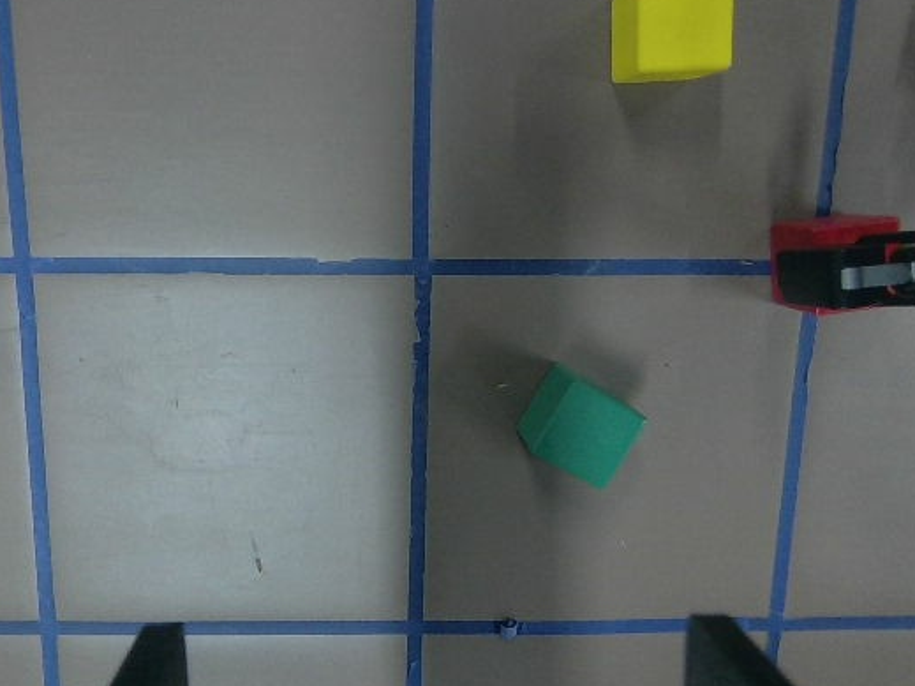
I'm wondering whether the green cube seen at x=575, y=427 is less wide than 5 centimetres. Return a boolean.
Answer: False
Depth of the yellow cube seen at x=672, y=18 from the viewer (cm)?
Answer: 42.0 centimetres.
